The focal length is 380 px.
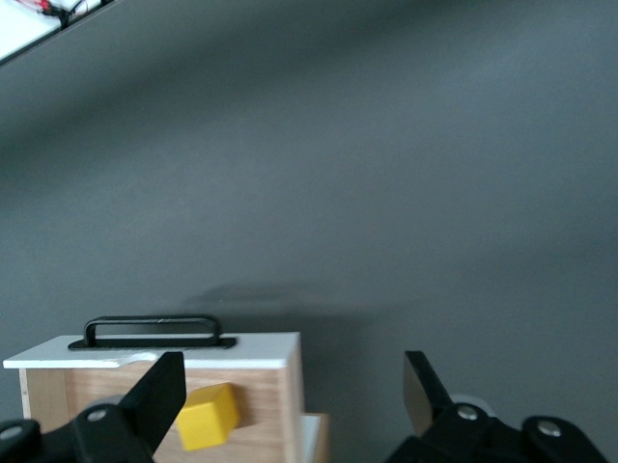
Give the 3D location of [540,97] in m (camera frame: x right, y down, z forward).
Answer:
(0.288, -0.170, 0.466)

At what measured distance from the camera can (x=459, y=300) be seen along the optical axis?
513 mm

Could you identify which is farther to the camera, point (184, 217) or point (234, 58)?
point (184, 217)

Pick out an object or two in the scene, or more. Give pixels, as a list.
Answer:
- drawer [155, 352]

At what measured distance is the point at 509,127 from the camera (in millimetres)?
475

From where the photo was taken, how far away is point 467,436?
0.312 ft

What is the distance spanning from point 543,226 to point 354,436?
40.2 cm

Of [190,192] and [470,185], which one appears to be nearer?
[470,185]

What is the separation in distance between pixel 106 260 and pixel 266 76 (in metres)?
0.359

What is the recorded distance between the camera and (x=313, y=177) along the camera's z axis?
1.676 ft

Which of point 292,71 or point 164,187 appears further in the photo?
point 164,187

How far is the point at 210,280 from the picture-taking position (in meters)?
0.547

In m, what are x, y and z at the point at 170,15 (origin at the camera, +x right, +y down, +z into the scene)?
(-0.191, -0.294, 0.500)

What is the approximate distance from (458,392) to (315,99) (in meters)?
0.456

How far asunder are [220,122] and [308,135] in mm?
123

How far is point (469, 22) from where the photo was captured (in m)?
0.463

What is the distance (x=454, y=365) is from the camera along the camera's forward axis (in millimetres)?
527

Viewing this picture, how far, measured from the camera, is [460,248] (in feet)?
1.650
